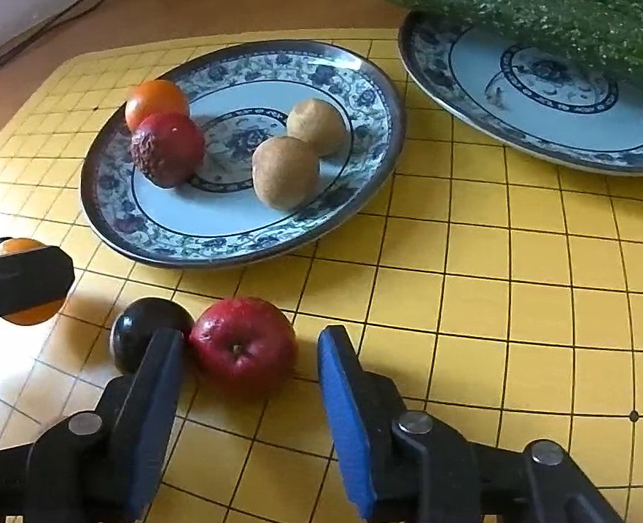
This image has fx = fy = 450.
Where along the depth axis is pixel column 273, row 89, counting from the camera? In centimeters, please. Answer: Estimated at 21.8 centimeters.
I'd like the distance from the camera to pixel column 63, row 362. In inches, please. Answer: Somewhere near 5.8 inches.
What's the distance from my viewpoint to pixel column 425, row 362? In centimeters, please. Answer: Roughly 13.4 centimeters from the viewpoint.
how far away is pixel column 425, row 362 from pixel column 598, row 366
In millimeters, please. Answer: It's about 59 millimeters.
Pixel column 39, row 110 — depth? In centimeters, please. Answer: 26.3 centimeters.
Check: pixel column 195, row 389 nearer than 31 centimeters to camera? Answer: yes
